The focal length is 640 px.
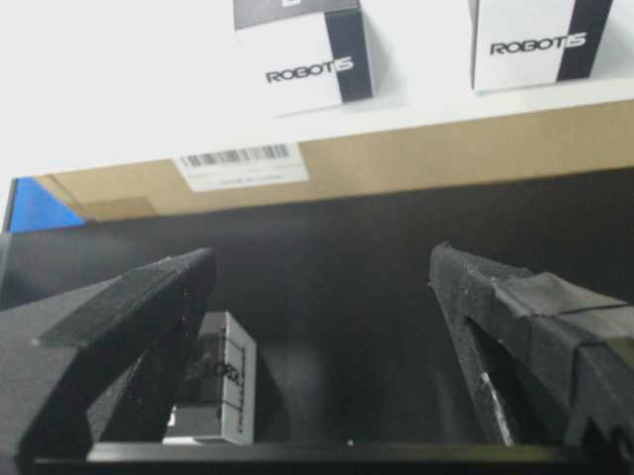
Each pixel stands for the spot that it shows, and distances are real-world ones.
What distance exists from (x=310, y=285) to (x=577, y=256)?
0.15 m

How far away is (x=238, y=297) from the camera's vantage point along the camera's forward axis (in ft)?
1.21

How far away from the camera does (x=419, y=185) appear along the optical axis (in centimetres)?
37.8

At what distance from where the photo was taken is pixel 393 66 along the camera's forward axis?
28.5 cm

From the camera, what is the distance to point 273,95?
0.884 feet

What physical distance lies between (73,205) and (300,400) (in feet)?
0.60

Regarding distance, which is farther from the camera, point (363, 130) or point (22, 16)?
point (22, 16)

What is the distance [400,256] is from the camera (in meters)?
0.36

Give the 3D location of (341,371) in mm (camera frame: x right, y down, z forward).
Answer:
(15, 66, 340)

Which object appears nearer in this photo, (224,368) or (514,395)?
(514,395)

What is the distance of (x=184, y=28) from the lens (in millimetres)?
321

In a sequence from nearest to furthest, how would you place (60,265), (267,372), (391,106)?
(391,106), (267,372), (60,265)

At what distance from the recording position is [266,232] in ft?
1.26

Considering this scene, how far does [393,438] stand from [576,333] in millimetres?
246

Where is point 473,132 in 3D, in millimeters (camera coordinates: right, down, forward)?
(83, -59, 333)

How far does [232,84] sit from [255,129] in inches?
1.05

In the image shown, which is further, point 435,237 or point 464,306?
point 435,237

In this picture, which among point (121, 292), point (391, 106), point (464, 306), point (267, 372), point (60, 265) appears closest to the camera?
point (121, 292)

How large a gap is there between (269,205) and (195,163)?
0.06m

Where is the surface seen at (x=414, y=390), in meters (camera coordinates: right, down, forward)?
(0.052, 0.074, 0.330)

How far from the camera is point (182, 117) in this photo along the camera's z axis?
294mm

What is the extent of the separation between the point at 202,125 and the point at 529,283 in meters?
0.21

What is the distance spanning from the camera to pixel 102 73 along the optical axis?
12.44 inches
